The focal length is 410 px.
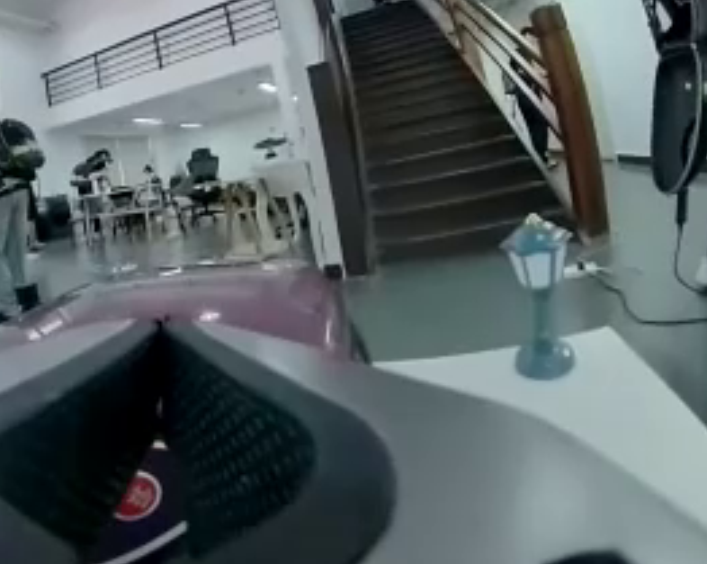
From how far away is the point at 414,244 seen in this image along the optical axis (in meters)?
2.730

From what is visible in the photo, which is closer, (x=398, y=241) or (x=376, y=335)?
(x=376, y=335)

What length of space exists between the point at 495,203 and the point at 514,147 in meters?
0.601

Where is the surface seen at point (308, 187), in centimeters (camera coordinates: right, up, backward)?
(-26.6, 59.5, -266.6)

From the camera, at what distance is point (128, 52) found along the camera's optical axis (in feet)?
18.869

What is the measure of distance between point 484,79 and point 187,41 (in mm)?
5021

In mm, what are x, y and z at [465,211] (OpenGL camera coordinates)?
(734, 420, -2833)

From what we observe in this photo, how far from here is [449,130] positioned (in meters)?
3.357

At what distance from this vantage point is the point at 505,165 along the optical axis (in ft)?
9.782

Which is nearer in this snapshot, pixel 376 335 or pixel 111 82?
pixel 376 335

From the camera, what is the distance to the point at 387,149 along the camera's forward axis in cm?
337.9

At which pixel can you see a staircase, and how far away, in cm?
(441, 122), 344.6 cm

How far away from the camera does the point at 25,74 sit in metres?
5.261

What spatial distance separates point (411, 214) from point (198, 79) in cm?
510.7

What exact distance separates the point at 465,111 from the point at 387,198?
1.189 meters

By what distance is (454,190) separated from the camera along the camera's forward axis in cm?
295.9

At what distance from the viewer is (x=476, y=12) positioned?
3.565 m
